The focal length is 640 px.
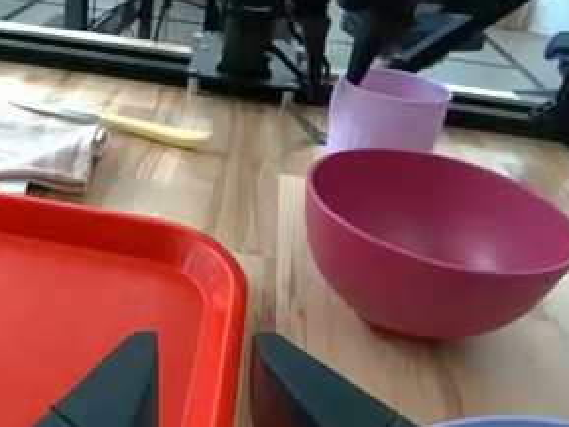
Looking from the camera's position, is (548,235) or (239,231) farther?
(239,231)

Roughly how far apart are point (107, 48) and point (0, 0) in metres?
4.126

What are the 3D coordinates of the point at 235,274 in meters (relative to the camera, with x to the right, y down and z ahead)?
(-0.030, 0.036, 0.378)

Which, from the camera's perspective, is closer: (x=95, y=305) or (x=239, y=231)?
(x=95, y=305)

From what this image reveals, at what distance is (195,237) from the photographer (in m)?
0.407

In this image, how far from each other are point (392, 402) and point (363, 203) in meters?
0.146

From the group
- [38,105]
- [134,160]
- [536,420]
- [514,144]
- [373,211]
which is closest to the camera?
[536,420]

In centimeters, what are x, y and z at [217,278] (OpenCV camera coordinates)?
(-4.1, 4.0, 38.8)

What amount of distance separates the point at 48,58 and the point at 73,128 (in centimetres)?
23.1

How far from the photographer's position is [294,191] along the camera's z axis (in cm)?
55.3

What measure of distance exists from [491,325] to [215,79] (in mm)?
474

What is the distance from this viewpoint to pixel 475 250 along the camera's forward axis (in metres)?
0.449

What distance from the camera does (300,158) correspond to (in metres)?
0.622

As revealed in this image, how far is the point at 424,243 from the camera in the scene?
1.508 feet

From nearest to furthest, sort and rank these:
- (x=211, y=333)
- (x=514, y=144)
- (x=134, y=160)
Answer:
(x=211, y=333)
(x=134, y=160)
(x=514, y=144)

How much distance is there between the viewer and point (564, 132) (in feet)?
2.581

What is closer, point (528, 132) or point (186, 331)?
point (186, 331)

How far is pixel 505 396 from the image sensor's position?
14.53 inches

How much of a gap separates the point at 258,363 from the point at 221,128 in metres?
0.573

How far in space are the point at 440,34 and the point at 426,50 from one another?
0.81 inches

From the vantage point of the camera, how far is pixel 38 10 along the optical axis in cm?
412.0

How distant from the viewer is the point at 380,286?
0.346 metres

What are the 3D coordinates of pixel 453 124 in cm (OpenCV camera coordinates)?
(18.7, -10.0, 78.9)
